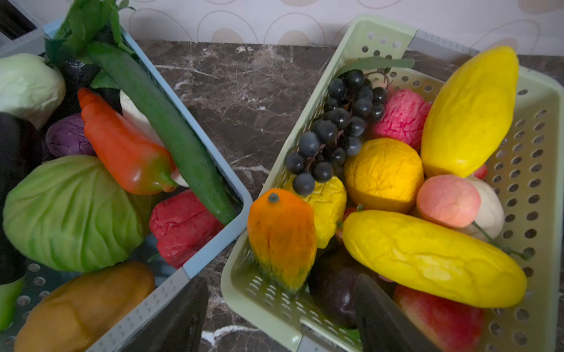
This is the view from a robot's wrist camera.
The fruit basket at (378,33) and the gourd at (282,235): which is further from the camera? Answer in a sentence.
The fruit basket is further away.
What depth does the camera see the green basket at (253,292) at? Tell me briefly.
5.5 inches from the camera.
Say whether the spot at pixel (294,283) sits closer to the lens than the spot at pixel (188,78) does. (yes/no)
Yes
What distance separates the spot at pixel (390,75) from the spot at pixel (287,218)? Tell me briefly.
Roughly 8.4 inches.
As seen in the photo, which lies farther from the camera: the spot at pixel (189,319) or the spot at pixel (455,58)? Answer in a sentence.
The spot at pixel (455,58) is the farther one.
